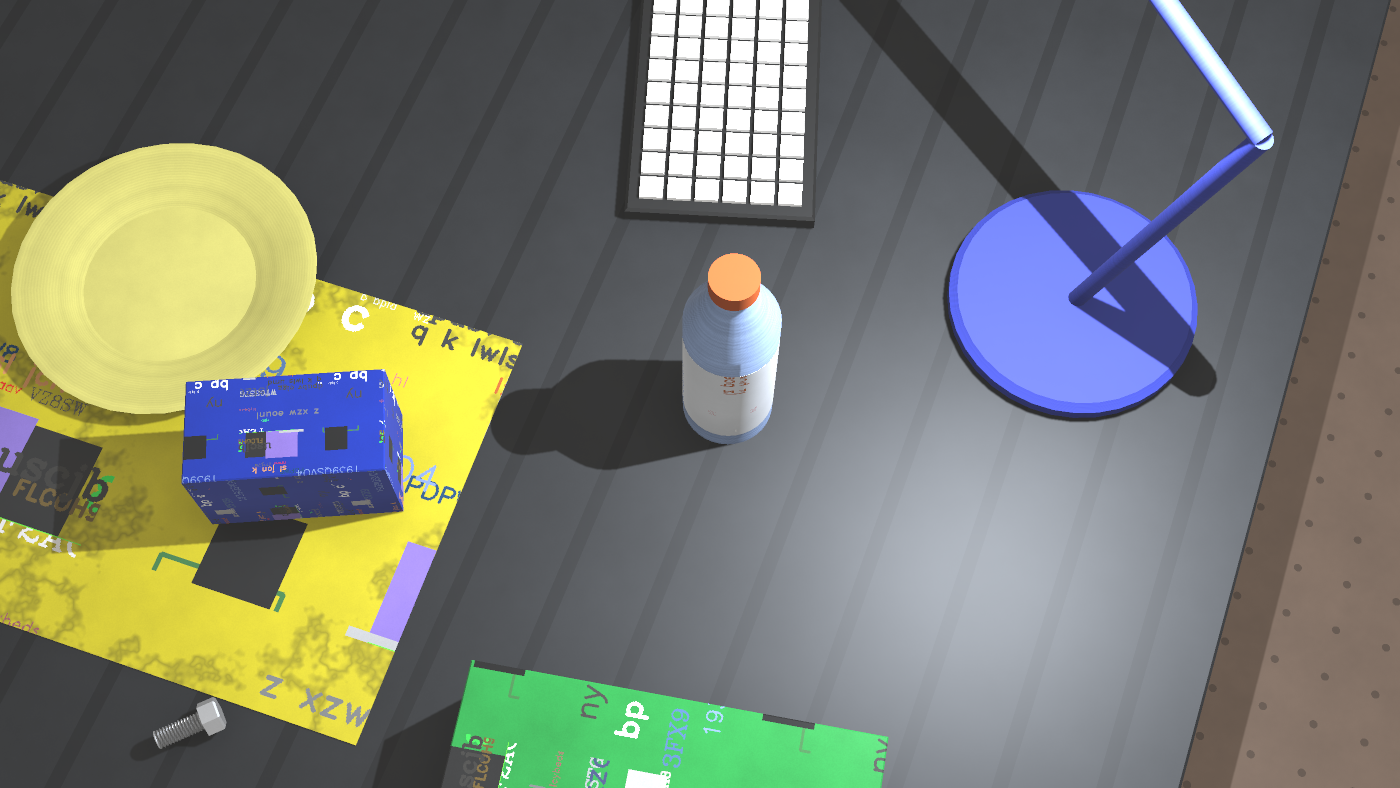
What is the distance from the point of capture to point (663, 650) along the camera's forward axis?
42.97 inches

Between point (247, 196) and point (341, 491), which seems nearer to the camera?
point (341, 491)

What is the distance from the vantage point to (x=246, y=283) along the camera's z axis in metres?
1.18

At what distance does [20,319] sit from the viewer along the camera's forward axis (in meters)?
1.16

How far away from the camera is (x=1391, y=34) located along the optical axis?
2.15 metres

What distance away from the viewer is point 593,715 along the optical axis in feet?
3.30

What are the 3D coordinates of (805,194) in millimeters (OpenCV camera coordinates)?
(72, -137, 1203)

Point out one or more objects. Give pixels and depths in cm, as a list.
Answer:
- plate (163, 276): 118.5 cm
- bolt (193, 724): 105.7 cm

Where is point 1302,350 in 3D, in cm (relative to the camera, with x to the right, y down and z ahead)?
(67.9, -4.9, 198.1)

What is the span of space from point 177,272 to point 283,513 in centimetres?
19.6

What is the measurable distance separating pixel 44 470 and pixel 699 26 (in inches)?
21.18

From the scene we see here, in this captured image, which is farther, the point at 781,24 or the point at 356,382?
the point at 781,24

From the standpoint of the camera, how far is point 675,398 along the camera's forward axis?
115.8cm

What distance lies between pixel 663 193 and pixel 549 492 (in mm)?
225

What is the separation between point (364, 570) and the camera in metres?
1.11

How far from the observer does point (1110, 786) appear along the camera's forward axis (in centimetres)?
106.1

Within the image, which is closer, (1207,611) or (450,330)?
(1207,611)

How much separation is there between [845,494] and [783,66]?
0.32m
